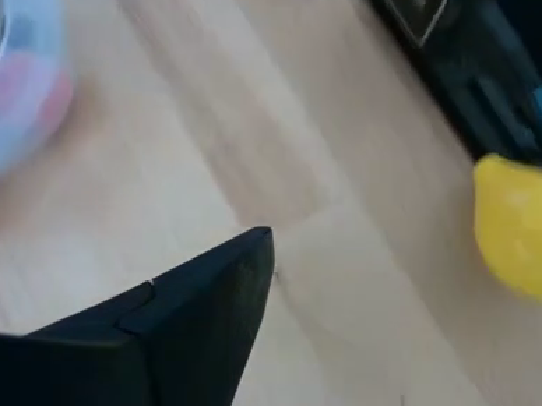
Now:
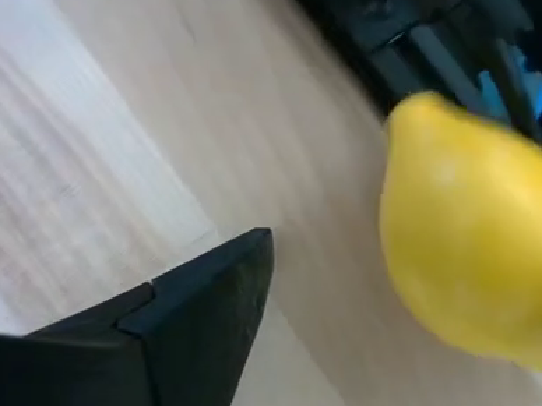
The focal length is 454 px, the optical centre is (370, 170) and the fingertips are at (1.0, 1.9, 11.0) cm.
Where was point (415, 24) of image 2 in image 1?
[479, 74]
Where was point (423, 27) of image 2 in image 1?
[485, 77]
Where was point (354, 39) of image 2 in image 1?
[441, 81]
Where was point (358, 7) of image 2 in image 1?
[443, 62]
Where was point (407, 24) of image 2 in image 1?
[474, 74]
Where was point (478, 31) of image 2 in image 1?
[515, 84]
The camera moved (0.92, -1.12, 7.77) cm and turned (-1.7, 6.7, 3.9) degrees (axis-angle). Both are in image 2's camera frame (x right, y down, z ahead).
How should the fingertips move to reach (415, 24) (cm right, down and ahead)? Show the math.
Same point in image 1: (479, 74)
Lens distortion: small
Without the rotation = (479, 74) rotated by (1.7, -6.7, -3.9) degrees = (418, 57)
Shift in y = 57 − 24 = 33 px
Pixels from centre = 57 − 170 = -113 px
Depth = (focal length × move down − pixels from centre × move ahead) ÷ shift = (454 × (-1.12) − (-113) × 7.77) ÷ 33 = (-508.48 − (-878.01)) ÷ 33 = 369.53 ÷ 33 = 11.2 cm
Right of the camera = (x − centre x) × depth ÷ focal length = (415 − 370) × 11.2 ÷ 454 = 1.1 cm
Down from the camera = (y − centre y) × depth ÷ focal length = (24 − 170) × 11.2 ÷ 454 = -3.6 cm
From the fingertips = (right, down, depth) − fingertips = (1.1, -3.6, 11.2) − (1.0, 1.9, 11.0) = (0.1, -5.5, 0.2) cm
If I closed now, would that point be between the fingertips? no
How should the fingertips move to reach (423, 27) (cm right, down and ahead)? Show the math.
Same point in image 1: (485, 77)
Lens distortion: small
Without the rotation = (485, 77) rotated by (1.7, -6.7, -3.9) degrees = (424, 59)
Shift in y = 59 − 27 = 32 px
Pixels from centre = 59 − 170 = -111 px
Depth = (focal length × move down − pixels from centre × move ahead) ÷ shift = (454 × (-1.12) − (-111) × 7.77) ÷ 32 = (-508.48 − (-862.47)) ÷ 32 = 353.99 ÷ 32 = 11.1 cm
Right of the camera = (x − centre x) × depth ÷ focal length = (423 − 370) × 11.1 ÷ 454 = 1.3 cm
Down from the camera = (y − centre y) × depth ÷ focal length = (27 − 170) × 11.1 ÷ 454 = -3.5 cm
From the fingertips = (right, down, depth) − fingertips = (1.3, -3.5, 11.1) − (1.0, 1.9, 11.0) = (0.3, -5.4, 0.1) cm
If I closed now, would that point be between the fingertips? no
